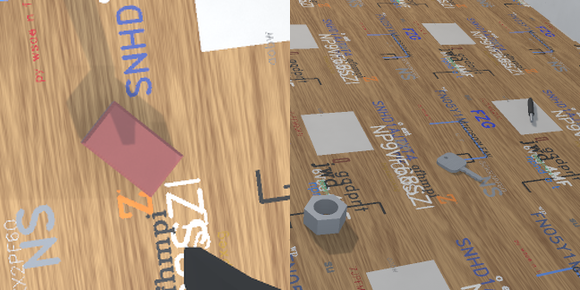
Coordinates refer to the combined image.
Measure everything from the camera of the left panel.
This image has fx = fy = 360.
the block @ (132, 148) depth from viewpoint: 17.0 centimetres
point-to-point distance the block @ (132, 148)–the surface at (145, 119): 2.2 centimetres
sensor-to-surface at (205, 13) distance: 18.8 centimetres
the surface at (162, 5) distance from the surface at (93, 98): 5.9 centimetres
